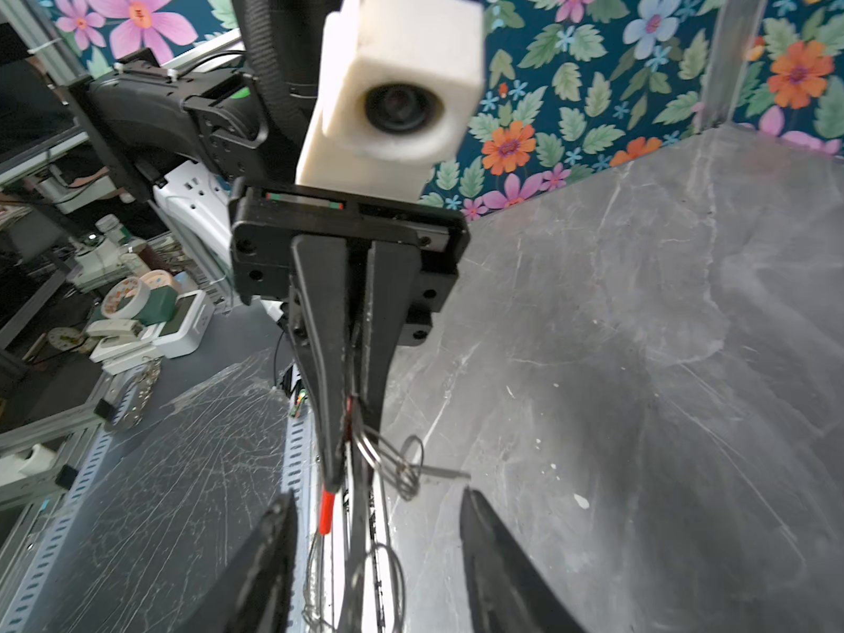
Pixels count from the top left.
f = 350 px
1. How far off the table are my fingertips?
298 millimeters.
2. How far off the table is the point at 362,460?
289 millimeters.
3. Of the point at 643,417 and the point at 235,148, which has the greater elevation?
The point at 235,148.
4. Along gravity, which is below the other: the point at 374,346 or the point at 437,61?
The point at 374,346.
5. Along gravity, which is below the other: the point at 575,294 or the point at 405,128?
The point at 575,294.
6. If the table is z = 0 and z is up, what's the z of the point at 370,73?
378 millimeters.
